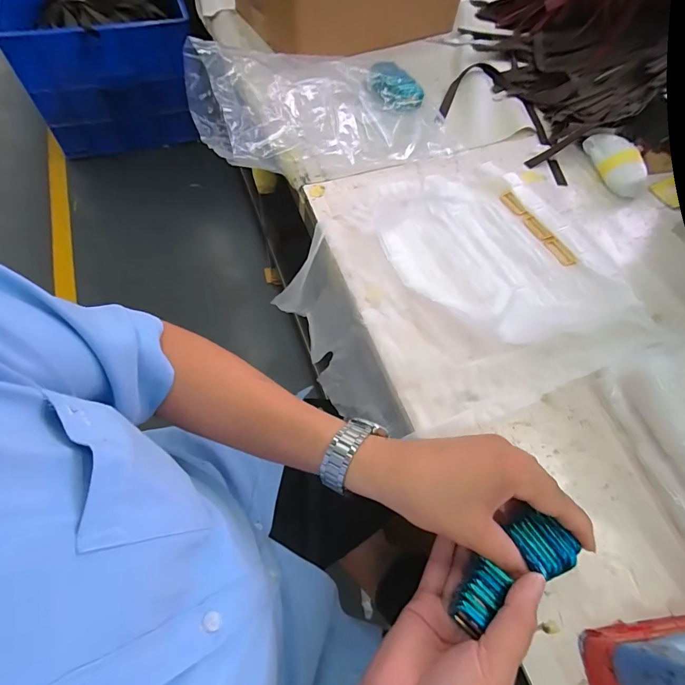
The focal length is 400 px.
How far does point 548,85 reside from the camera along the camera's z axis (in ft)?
2.28

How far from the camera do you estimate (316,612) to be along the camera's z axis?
37.6 centimetres

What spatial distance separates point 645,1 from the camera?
2.341ft

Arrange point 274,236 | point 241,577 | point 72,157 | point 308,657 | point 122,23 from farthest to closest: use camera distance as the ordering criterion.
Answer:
point 72,157, point 122,23, point 274,236, point 308,657, point 241,577

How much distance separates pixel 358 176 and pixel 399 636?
532mm

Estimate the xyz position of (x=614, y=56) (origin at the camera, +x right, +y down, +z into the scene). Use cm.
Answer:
(47.4, -49.9, 69.3)

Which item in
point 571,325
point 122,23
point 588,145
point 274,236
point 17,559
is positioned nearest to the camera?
point 17,559

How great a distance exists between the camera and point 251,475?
16.81 inches

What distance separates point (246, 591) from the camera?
0.28 meters

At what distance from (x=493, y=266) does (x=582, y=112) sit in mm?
370

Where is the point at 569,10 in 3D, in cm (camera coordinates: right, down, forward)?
(44.4, -64.9, 77.7)

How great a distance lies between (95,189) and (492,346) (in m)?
2.09

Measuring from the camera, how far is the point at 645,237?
1.784 ft

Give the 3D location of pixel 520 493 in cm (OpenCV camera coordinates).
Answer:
(12.5, 10.6, 28.0)

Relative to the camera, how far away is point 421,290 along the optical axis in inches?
18.51

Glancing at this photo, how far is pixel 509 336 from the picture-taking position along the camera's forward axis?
1.416ft

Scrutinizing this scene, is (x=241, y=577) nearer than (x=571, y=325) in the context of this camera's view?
Yes

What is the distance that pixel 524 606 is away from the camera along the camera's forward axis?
265 mm

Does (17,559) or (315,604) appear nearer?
(17,559)

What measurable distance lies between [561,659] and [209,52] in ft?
2.40

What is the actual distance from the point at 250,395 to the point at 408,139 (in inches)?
18.61

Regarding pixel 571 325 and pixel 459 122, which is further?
pixel 459 122

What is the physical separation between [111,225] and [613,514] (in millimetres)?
2231
